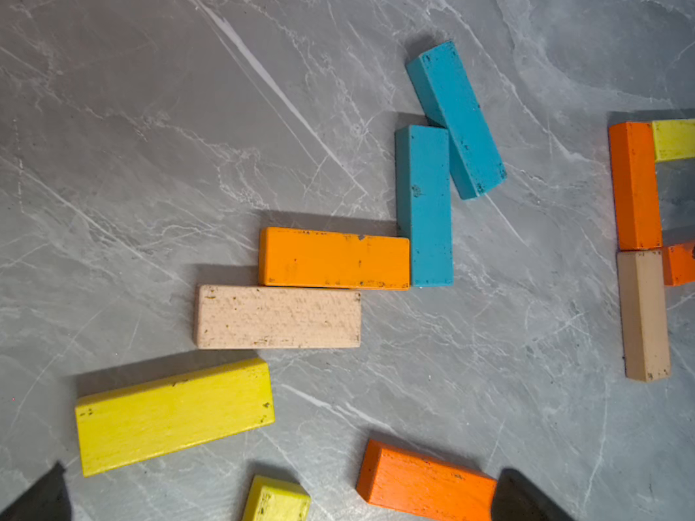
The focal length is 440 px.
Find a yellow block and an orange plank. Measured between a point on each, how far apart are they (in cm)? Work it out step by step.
Yellow block: at (139, 423), depth ≈ 19.6 cm
Orange plank: at (635, 192), depth ≈ 32.3 cm
Difference in the image plane ≈ 34.2 cm
Depth difference = 32.3 − 19.6 = 12.7 cm
Total distance = √(difference in the image plane² + depth difference²) = √(34.2² + 12.7²) = 36.5 cm
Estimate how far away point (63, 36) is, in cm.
20.8
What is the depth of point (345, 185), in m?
0.256
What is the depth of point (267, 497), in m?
0.215
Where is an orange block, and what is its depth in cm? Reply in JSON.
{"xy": [409, 483], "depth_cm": 24.3}
